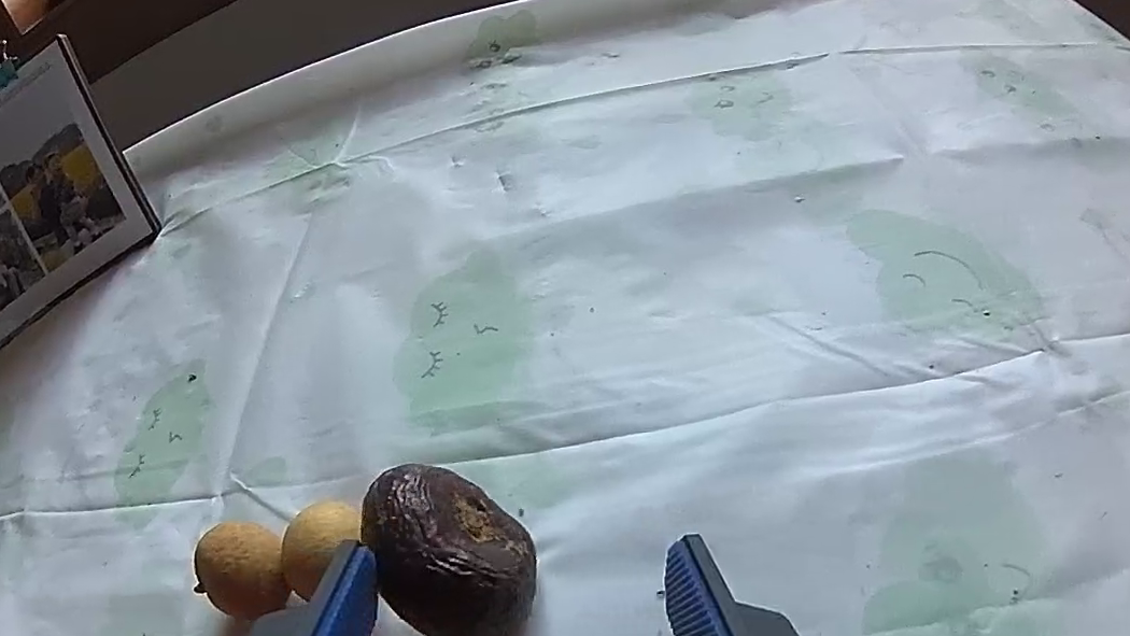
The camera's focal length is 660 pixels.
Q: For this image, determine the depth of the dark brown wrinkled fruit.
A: The dark brown wrinkled fruit sits about 12.3 cm away.
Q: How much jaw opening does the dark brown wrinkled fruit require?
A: Close to 4.2 cm.
